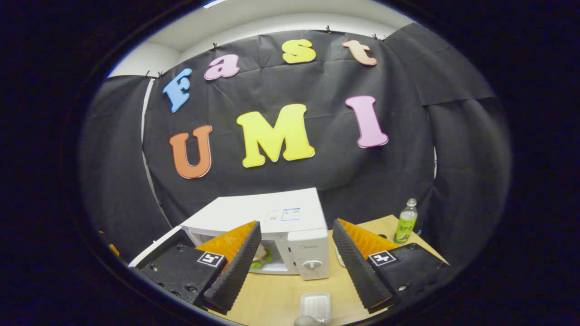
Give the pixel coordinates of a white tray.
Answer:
(316, 305)

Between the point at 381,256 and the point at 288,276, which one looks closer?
the point at 381,256

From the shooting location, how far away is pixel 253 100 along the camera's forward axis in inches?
25.86

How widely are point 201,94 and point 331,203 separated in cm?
101.8

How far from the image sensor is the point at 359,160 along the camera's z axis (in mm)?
658

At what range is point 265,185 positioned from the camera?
0.711 metres

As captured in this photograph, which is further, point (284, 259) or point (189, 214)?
point (189, 214)

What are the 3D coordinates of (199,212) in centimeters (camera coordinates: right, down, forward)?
(-34.1, 19.2, 43.4)

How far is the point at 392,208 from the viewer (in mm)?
667

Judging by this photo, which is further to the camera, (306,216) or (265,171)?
(265,171)

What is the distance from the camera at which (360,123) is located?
2.086 feet

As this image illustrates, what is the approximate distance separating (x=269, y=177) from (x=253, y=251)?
60.5 cm

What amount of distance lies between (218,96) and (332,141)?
67.7 cm

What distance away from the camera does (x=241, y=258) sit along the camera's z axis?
8.0 centimetres

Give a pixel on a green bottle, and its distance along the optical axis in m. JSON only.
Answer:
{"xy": [404, 222], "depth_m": 0.336}

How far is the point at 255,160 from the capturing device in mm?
695

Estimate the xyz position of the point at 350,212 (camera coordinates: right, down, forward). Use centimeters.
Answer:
(31.3, 27.5, 70.0)

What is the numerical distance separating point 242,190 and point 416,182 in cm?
99.4

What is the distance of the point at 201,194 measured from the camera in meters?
0.732
